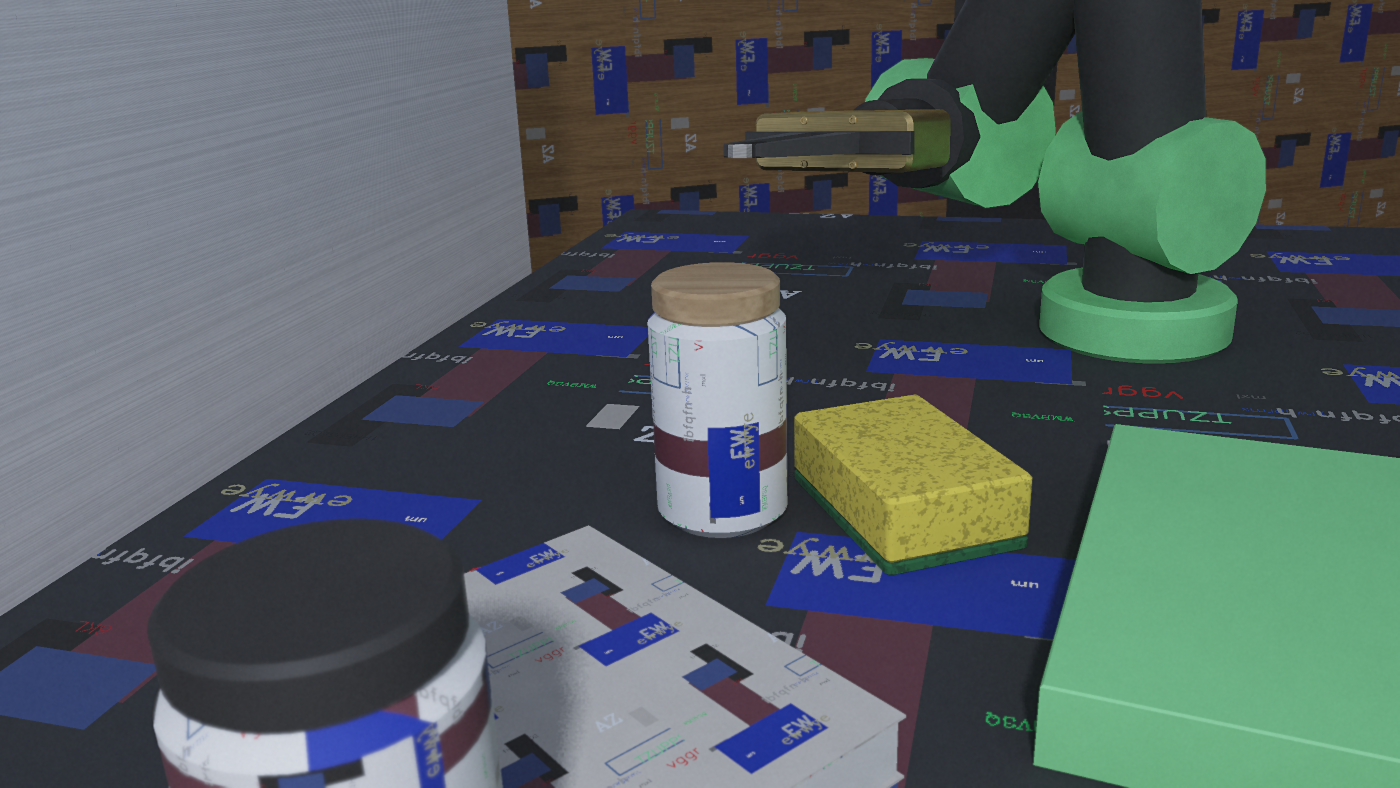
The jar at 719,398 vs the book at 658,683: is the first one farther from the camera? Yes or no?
yes
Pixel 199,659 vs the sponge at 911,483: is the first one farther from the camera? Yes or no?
no
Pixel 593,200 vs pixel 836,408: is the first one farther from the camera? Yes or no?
yes
